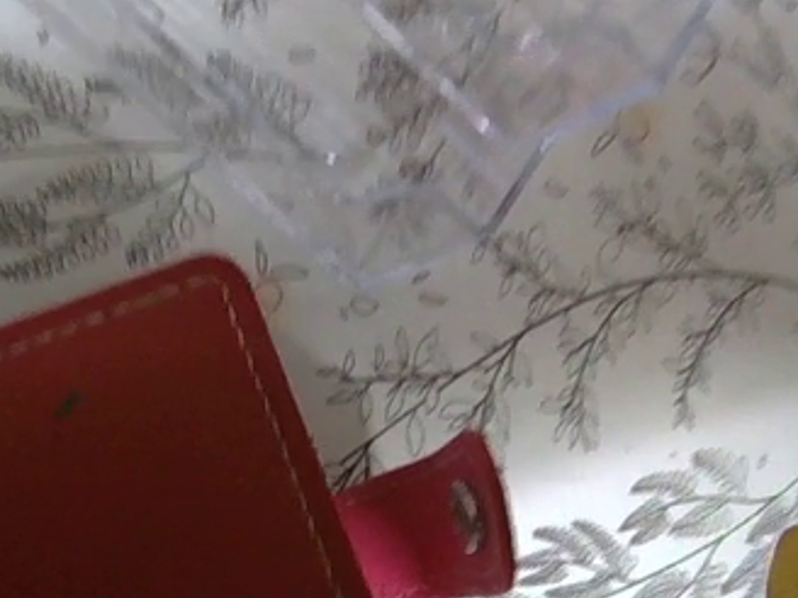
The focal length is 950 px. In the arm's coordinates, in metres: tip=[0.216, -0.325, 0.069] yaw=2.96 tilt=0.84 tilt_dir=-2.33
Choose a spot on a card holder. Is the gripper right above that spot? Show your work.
Card holder: pixel (18, 555)
Where the gripper would land: (258, 536)
Gap right in the picture ≈ -0.027 m
Gap up in the picture ≈ -0.001 m
Picture right, in the arm's axes = (cos(yaw), sin(yaw)) = (cos(2.96), sin(2.96)) = (-0.984, 0.181)
Picture up, in the arm's axes = (-sin(yaw), cos(yaw)) = (-0.181, -0.984)
Move = gap right × picture right + gap up × picture up = -0.027 × (-0.984, 0.181) + (-0.001) × (-0.181, -0.984) = (0.027, -0.004) m
Goal = tip + move = (0.216, -0.325) + (0.027, -0.004) = (0.243, -0.329) m
Distance to move = √(0.027² + (-0.004)²) = 0.027 m
Lined up (within 0.02 m)? 0.027 ≥ 0.02, so no
